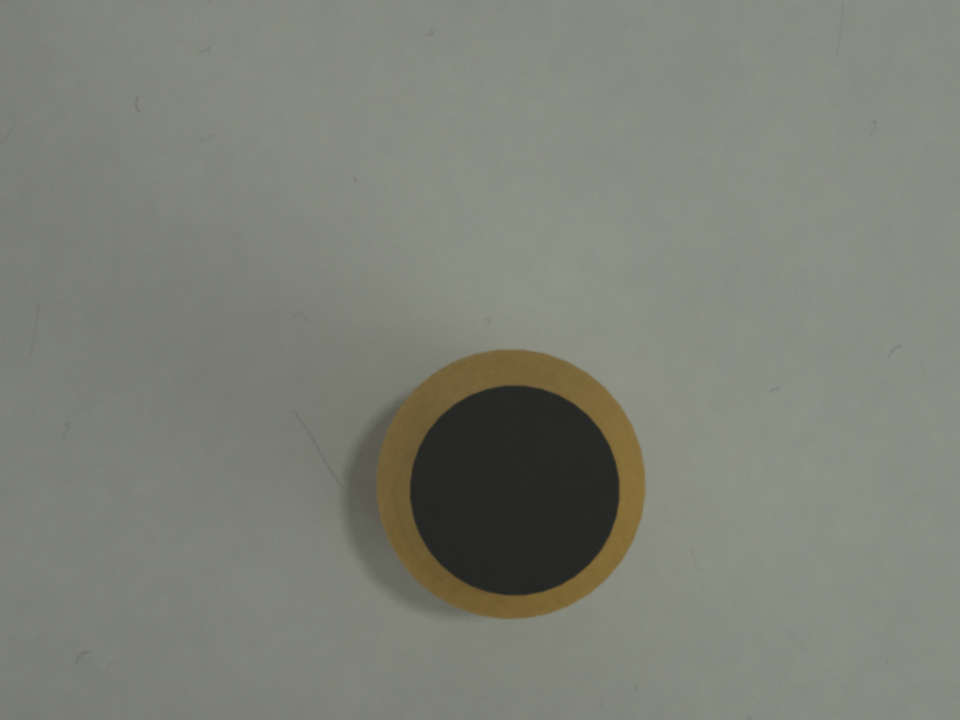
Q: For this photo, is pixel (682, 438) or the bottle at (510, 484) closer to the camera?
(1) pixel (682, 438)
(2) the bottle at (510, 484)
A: 2
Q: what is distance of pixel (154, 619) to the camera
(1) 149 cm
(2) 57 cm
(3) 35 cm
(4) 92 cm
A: 3
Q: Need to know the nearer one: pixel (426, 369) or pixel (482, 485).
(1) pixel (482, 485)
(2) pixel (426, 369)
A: 1
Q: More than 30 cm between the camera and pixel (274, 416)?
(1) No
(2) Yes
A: 2
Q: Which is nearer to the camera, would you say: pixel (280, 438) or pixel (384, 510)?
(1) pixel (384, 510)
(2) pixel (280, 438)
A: 1
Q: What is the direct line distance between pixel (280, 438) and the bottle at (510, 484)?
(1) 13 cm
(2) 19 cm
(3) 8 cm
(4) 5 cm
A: 1
